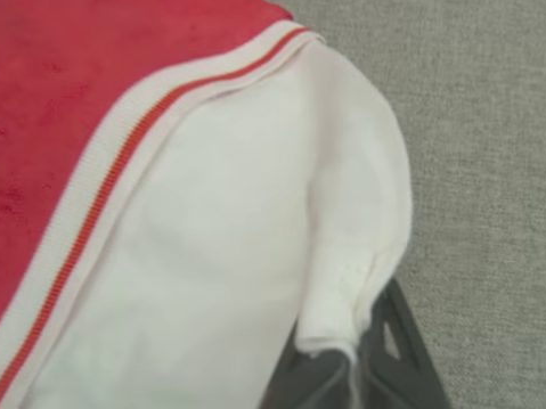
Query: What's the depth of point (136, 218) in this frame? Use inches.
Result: 6.0
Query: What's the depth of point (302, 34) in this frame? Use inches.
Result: 7.1
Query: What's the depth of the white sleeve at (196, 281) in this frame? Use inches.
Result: 5.5
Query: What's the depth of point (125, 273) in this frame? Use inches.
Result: 5.8
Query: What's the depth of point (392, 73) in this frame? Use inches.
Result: 7.2
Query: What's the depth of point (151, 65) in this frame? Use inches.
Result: 7.1
